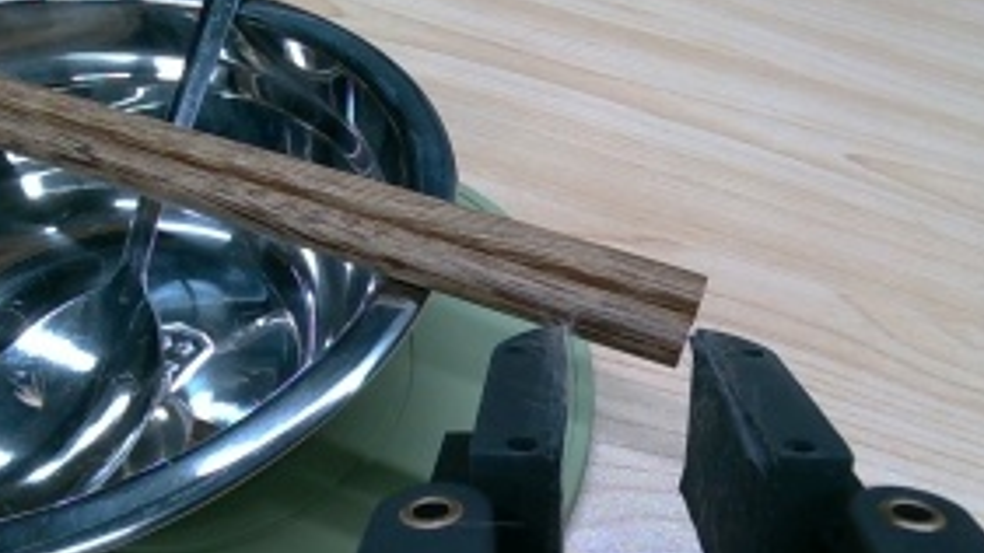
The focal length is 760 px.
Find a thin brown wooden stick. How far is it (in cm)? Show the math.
Position in the image: (499, 260)
Endpoints: (245, 221), (267, 151)
Size in the image = sqrt((267 - 245)^2 + (221 - 151)^2) = 73 px
True size ≈ 1.0 cm
Depth = focal length * true size / size in the image = 760 * 1.0 / 73 = 10.4 cm
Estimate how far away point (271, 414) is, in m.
0.097
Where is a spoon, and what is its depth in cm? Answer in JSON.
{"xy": [40, 432], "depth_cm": 13.4}
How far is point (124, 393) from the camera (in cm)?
14.0
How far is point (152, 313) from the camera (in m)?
0.150
